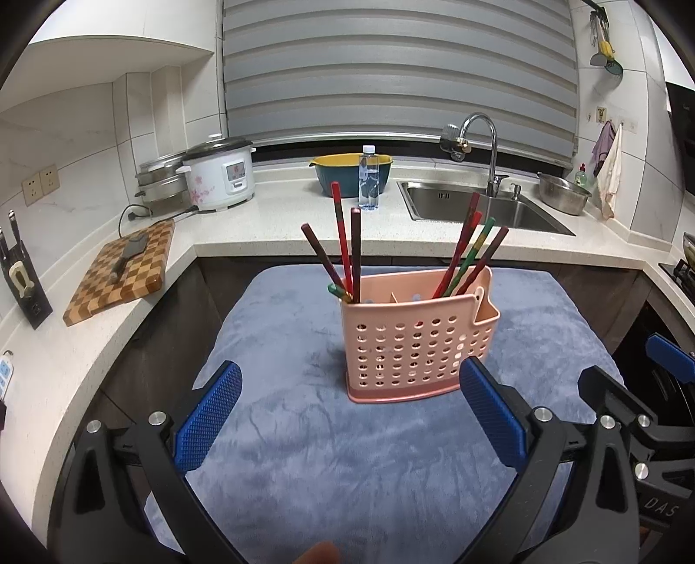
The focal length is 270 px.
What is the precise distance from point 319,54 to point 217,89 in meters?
0.464

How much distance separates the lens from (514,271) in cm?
53.9

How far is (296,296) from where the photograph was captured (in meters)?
0.508

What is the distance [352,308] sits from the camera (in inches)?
9.81

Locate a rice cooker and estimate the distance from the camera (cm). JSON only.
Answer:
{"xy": [217, 176], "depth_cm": 72.0}

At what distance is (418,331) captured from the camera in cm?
26.1

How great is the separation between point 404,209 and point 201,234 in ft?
1.895

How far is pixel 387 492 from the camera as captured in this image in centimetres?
21.3

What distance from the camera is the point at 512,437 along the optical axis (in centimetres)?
6.1

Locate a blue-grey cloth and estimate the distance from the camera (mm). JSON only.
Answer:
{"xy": [304, 434], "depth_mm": 276}

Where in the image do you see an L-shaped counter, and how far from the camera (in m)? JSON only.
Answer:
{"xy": [269, 226], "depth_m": 0.666}

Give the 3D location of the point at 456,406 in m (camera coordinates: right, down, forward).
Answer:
(0.138, 0.158, 0.293)

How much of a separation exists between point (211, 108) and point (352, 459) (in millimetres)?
1308

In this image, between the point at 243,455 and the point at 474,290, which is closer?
the point at 243,455

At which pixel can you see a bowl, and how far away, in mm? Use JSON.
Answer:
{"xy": [348, 174], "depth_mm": 755}

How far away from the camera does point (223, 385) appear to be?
0.302ft

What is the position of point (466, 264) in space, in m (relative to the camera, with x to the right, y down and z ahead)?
(0.130, -0.019, 0.273)

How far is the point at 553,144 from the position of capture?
2.889ft

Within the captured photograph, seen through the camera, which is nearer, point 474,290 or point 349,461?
point 349,461

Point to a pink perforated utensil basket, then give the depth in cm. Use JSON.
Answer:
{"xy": [417, 343], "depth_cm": 27.2}

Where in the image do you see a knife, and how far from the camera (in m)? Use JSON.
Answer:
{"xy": [133, 247], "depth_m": 0.548}

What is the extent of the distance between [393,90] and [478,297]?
0.969 metres

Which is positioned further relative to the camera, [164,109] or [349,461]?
[164,109]
